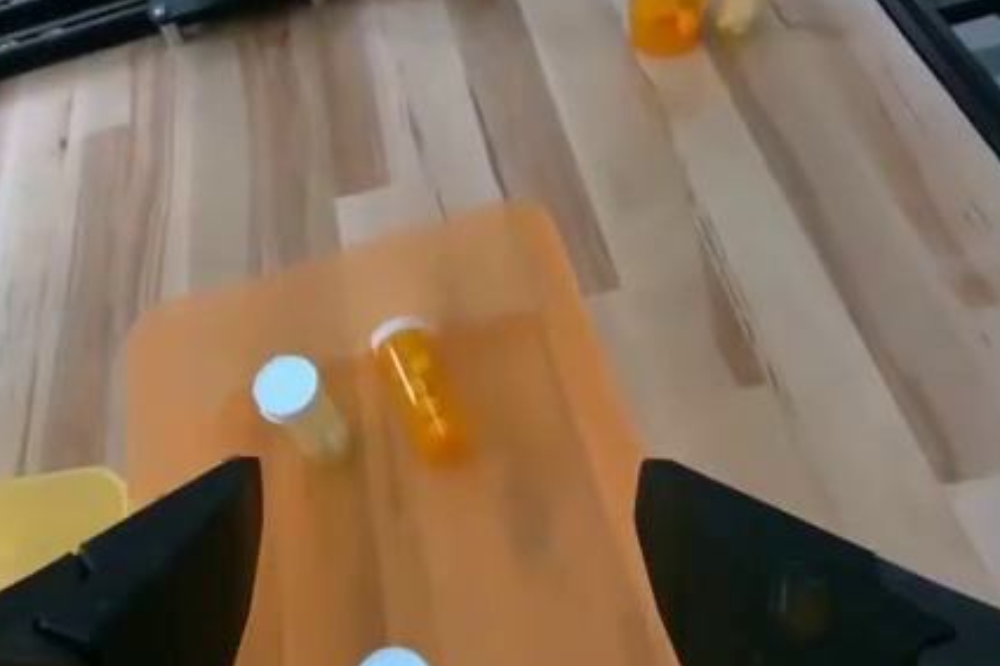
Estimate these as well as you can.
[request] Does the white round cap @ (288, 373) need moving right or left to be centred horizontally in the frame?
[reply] Right
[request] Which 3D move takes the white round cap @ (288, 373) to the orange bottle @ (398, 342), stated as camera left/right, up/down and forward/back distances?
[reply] Right by 44 mm; up by 14 mm; forward by 50 mm
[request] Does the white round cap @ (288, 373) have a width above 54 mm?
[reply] No
